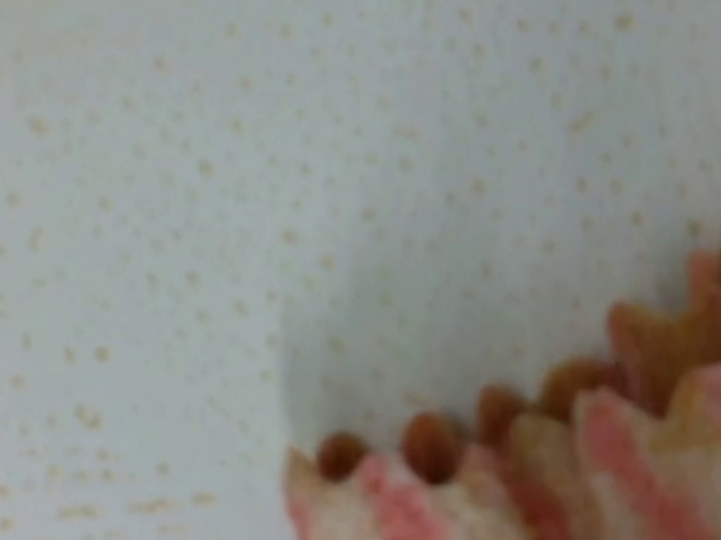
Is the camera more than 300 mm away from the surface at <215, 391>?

No.

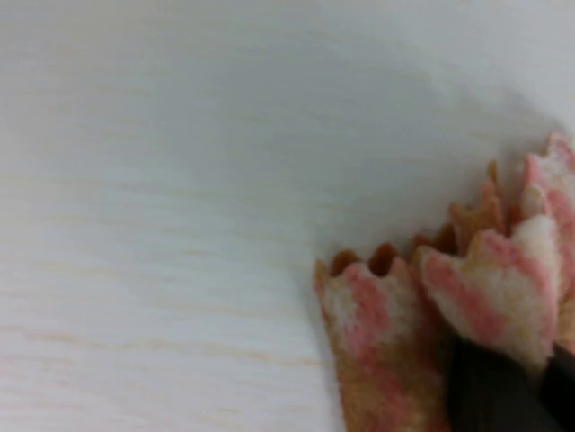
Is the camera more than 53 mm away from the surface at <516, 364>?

Yes.

